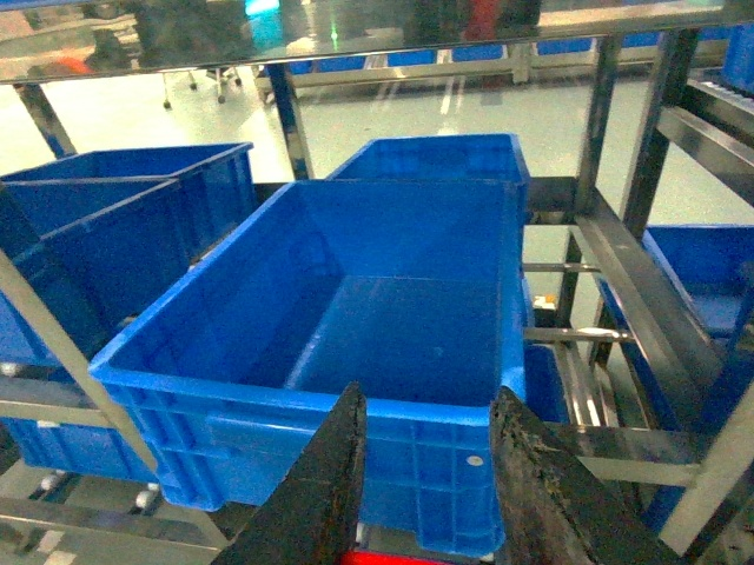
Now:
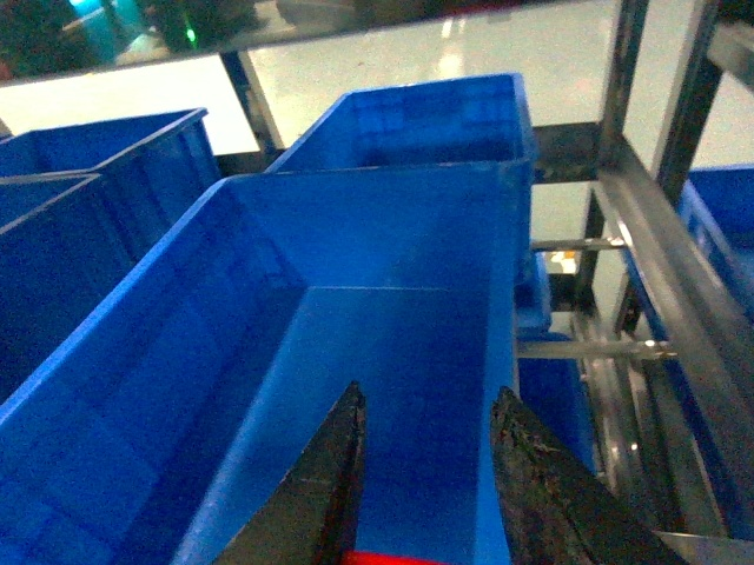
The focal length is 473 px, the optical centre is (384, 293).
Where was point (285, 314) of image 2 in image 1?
[327, 294]
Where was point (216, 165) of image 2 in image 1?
[253, 192]
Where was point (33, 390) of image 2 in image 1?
[183, 289]
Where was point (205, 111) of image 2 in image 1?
[252, 145]
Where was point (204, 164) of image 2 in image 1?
[245, 189]
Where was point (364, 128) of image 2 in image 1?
[385, 169]
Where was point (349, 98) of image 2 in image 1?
[375, 143]
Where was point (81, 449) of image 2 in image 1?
[200, 344]
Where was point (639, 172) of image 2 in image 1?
[609, 215]
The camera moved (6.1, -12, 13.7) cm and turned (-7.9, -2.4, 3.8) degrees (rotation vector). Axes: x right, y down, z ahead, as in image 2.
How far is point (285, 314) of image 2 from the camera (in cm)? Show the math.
Match in image 1: (327, 294)
Lens distortion: small
Corrected for the turn = (327, 294) rotated by (7.9, 2.4, -3.8) degrees = (345, 232)
Parallax in y = 232 - 314 = -82 px
Pixels from centre = 232 - 293 = -61 px
Depth = (focal length * move down - pixels from centre * move ahead) / parallax = (473 * (-12) - (-61) * 13.7) / (-82) = (-5676 - (-835.7)) / (-82) = -4840.3 / (-82) = 59.0 cm
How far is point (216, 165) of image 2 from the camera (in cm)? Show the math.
Match in image 1: (253, 192)
Lens distortion: small
Corrected for the turn = (253, 192) rotated by (7.9, 2.4, -3.8) degrees = (261, 132)
Parallax in x = 261 - 216 = 45 px
Pixels from centre = 261 - 384 = -123 px
Depth = (focal length * move right - pixels from centre * move ahead) / parallax = (473 * 6.1 - (-123) * 13.7) / 45 = (2885.3 - (-1685.1)) / 45 = 4570.4 / 45 = 101.6 cm
